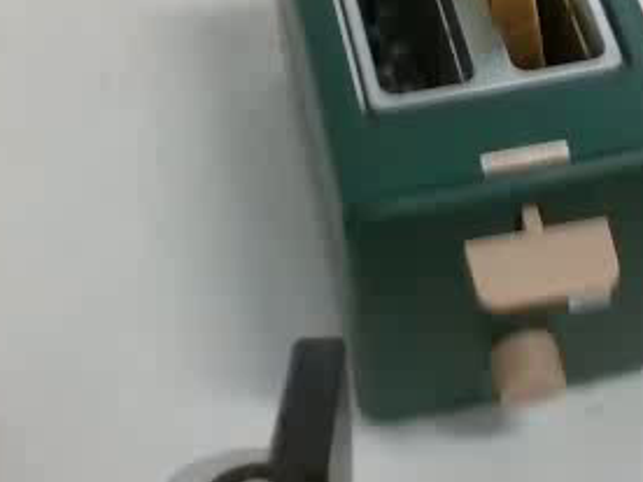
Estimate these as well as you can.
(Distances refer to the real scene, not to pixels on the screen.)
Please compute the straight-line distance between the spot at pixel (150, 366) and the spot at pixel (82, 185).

4.2 inches

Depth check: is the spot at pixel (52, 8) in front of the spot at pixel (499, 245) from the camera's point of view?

no

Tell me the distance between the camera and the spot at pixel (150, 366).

24.3 inches

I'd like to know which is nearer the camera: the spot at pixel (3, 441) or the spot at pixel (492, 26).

the spot at pixel (492, 26)

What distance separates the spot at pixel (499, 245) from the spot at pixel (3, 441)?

9.7 inches

